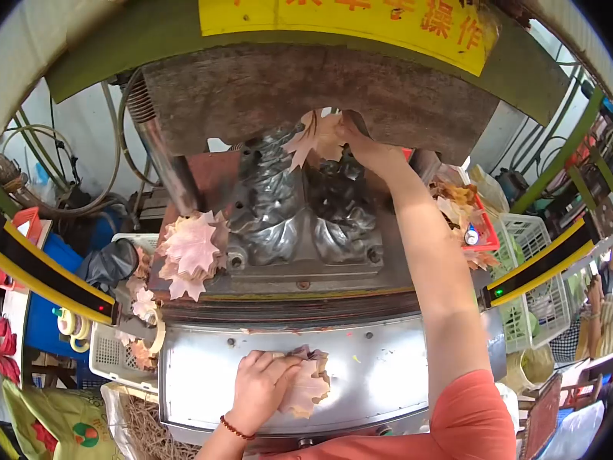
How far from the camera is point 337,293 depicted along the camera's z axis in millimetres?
339

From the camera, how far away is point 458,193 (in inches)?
18.78

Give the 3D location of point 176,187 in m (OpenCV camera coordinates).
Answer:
(-0.194, -0.065, 0.312)

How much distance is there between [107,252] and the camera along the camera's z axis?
547 millimetres

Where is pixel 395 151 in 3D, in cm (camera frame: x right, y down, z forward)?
(11.3, -10.0, 27.3)

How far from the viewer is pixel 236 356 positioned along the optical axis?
35.6 centimetres

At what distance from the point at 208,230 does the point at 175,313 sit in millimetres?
161

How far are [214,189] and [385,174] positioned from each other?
0.289 metres

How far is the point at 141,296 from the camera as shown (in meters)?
0.553

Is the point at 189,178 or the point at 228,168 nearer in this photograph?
the point at 189,178

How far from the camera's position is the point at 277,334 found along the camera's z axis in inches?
15.03

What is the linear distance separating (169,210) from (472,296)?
466mm

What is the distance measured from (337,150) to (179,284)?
316 millimetres

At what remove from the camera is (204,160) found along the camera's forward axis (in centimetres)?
43.2

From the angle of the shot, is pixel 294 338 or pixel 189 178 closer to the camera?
pixel 189 178

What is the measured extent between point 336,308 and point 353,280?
0.217 ft

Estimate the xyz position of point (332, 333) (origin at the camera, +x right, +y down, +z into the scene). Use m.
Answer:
(0.049, 0.193, 0.409)

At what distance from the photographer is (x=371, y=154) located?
287mm

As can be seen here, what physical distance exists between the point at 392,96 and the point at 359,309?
0.335 meters

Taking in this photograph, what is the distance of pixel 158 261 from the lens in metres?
0.314
